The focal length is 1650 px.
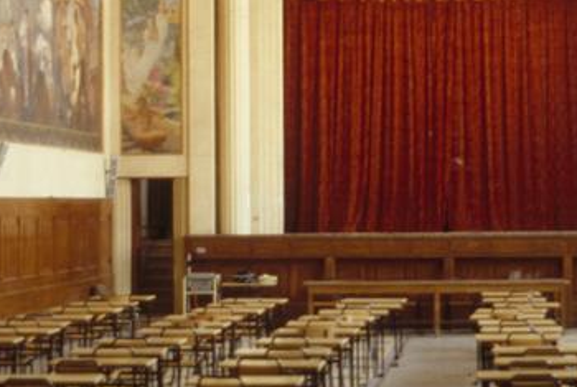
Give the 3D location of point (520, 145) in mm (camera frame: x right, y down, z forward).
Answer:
(4900, -1009, 34861)

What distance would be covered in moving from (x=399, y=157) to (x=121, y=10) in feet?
23.0

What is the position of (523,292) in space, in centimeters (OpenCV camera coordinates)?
(399, 168, 2812)

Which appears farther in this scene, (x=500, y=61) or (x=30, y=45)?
(x=500, y=61)

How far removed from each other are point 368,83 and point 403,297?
657cm

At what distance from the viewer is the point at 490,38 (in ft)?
114

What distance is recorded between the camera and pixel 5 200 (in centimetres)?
2546

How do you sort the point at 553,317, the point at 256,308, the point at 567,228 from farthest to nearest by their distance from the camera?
1. the point at 567,228
2. the point at 553,317
3. the point at 256,308

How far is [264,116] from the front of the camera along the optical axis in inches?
1314

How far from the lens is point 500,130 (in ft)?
114

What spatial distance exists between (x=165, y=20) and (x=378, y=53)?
16.6 feet

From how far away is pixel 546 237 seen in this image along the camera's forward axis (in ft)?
97.5

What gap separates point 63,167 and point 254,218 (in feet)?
18.1

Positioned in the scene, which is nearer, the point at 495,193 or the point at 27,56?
the point at 27,56

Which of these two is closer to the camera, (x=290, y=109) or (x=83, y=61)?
(x=83, y=61)

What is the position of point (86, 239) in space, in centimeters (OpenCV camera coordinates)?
(-364, 83, 2998)

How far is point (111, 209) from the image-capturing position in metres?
31.7

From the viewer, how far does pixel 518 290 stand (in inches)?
1125

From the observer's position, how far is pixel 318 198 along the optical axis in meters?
35.1

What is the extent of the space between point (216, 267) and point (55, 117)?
14.6 feet

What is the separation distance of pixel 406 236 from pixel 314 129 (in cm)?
580

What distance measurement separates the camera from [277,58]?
1313 inches

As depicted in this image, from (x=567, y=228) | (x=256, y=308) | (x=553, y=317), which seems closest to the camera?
(x=256, y=308)
